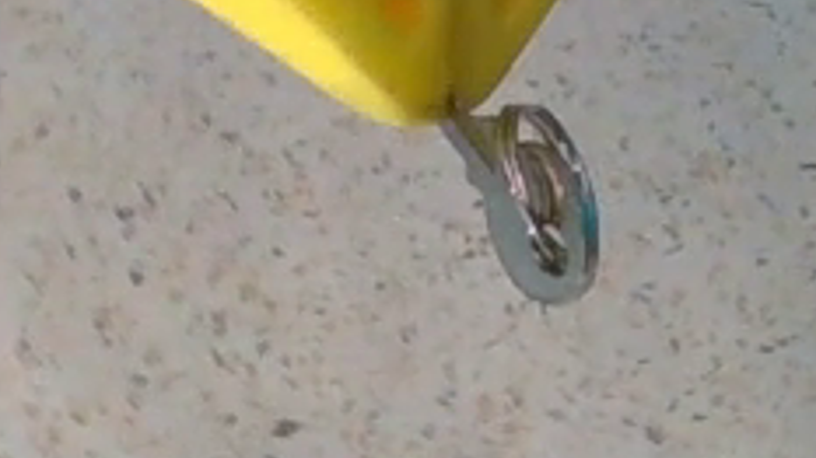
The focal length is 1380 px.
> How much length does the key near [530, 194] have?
0.7 inches.
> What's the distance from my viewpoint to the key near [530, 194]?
4.6 inches.
